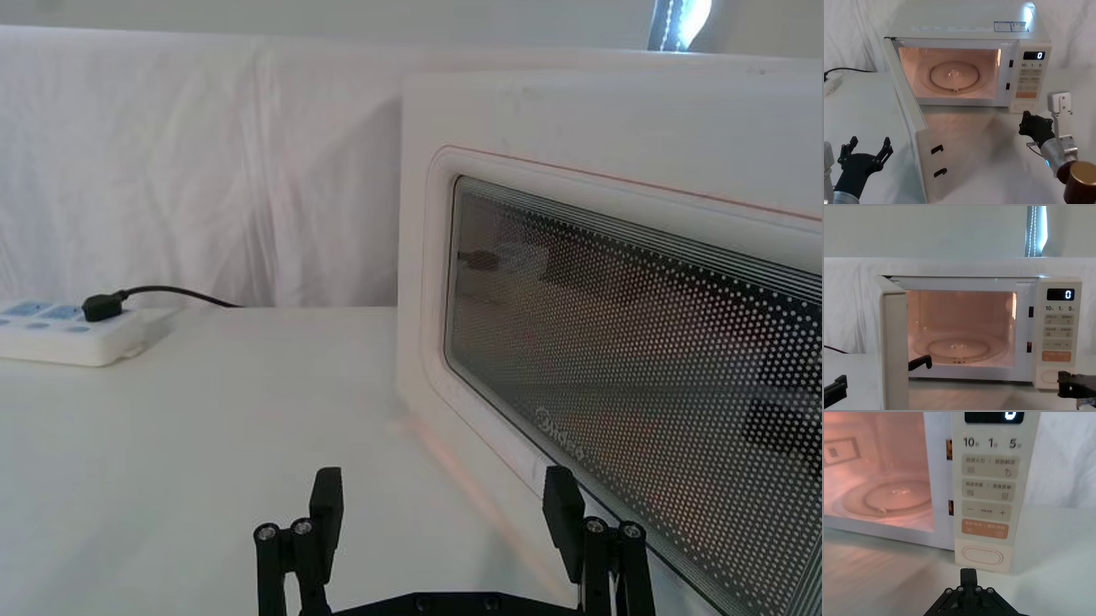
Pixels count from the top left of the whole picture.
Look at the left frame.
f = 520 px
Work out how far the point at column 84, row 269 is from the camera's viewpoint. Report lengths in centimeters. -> 63.9
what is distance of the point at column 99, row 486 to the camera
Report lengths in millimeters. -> 329
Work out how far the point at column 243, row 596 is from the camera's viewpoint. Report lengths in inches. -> 10.1
